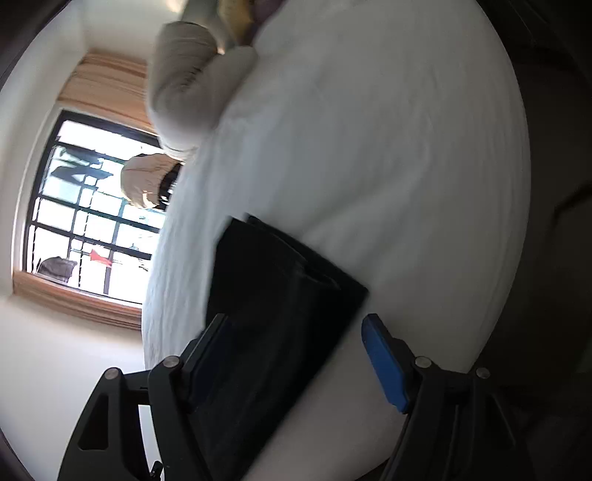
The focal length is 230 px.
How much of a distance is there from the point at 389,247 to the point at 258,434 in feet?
0.63

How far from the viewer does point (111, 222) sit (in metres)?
2.22

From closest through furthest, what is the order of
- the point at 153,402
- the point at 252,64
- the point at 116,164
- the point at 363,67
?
the point at 153,402 < the point at 363,67 < the point at 252,64 < the point at 116,164

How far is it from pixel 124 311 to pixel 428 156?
2.98 metres

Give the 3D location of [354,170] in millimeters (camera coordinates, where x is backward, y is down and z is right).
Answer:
(-190, -76, 52)

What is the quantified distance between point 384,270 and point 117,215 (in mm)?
3184

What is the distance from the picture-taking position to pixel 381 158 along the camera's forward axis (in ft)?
0.56

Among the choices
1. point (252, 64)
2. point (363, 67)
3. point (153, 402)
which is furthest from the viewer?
point (252, 64)

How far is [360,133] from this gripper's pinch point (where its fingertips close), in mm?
180

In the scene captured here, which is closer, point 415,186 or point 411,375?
point 411,375

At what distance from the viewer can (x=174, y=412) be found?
0.163 feet

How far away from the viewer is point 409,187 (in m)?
0.15

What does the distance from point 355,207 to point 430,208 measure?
0.210 ft

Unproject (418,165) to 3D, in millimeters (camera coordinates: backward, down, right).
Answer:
(-144, -68, 91)

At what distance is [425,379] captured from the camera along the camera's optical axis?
63 millimetres

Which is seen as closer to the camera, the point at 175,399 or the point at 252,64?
the point at 175,399

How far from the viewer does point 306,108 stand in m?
0.28

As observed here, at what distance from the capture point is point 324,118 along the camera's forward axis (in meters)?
0.24

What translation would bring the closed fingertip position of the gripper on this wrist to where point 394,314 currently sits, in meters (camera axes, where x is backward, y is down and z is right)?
(-0.006, 0.001, 0.062)

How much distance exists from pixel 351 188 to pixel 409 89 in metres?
0.12

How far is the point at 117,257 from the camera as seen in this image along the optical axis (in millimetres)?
2406

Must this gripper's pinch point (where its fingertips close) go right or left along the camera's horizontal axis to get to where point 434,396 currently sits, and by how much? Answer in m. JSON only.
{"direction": "right", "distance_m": 0.044}

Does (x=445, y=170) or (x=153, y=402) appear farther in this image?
(x=445, y=170)

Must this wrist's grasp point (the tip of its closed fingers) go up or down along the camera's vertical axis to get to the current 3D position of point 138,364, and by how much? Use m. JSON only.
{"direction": "down", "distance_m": 0.991}

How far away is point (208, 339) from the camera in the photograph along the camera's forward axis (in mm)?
93

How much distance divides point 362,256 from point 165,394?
15.0 centimetres

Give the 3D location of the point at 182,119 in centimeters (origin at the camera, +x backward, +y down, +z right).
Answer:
(-70.3, -53.8, -44.6)
